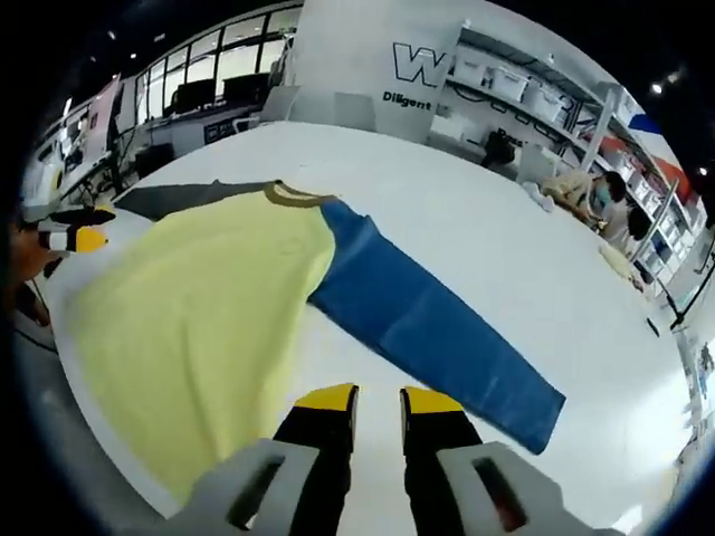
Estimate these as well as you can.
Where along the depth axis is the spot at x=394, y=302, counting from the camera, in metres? The camera is 0.23 metres from the spot at x=394, y=302.
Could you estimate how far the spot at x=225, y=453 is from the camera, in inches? 4 inches, roughly.
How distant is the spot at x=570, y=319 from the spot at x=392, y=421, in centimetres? I get 31 centimetres.
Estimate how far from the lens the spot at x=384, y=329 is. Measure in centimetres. Close to 21 centimetres.
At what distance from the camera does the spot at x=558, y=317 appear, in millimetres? It's about 262 millimetres away.
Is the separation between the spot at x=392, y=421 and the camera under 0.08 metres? Nope.
